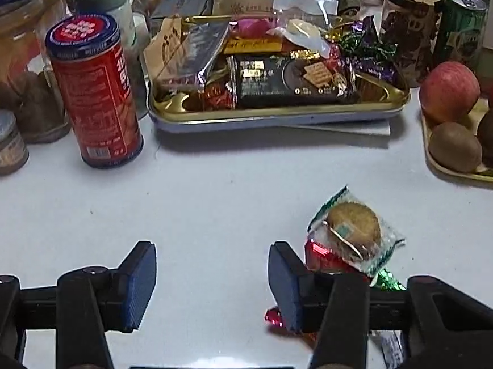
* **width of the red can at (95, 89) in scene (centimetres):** 6.9
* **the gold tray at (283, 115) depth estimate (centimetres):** 43.4
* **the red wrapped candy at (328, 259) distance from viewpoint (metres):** 0.322
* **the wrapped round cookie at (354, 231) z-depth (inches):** 13.9
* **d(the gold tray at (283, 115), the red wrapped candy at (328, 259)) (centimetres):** 16.9
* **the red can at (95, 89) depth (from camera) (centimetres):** 38.8
